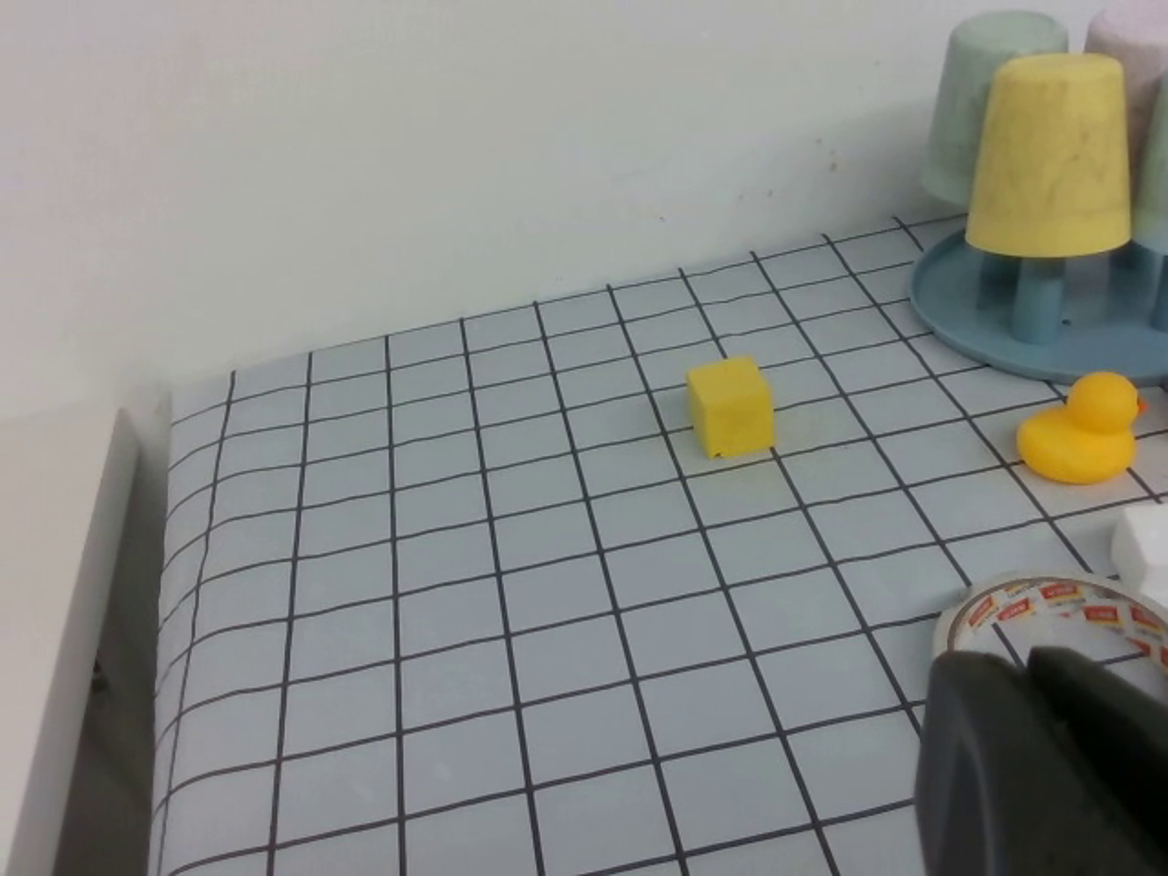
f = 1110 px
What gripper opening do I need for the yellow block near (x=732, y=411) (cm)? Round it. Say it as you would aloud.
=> four centimetres
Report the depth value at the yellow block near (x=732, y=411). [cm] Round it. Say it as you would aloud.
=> fifty-three centimetres
